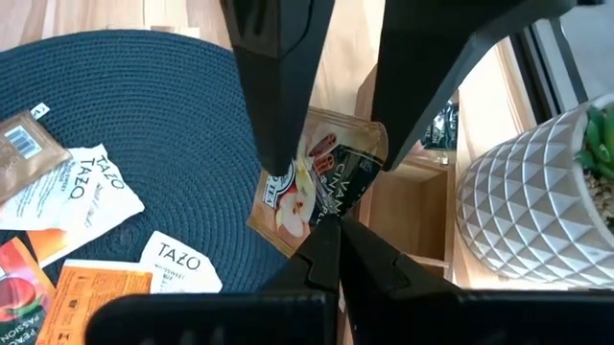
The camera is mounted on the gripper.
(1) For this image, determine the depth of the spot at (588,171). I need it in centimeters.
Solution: 18.3
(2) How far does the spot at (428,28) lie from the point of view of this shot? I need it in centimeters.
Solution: 10.4
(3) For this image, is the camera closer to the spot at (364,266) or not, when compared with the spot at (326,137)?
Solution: Yes
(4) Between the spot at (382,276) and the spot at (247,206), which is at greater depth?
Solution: spot at (247,206)
